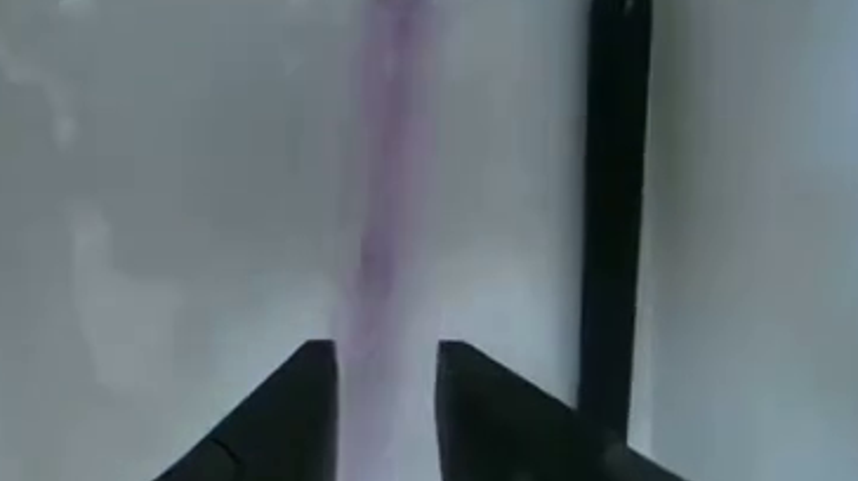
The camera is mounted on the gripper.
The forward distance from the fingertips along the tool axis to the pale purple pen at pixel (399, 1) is 3.5 cm.
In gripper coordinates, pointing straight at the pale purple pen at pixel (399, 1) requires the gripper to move up.
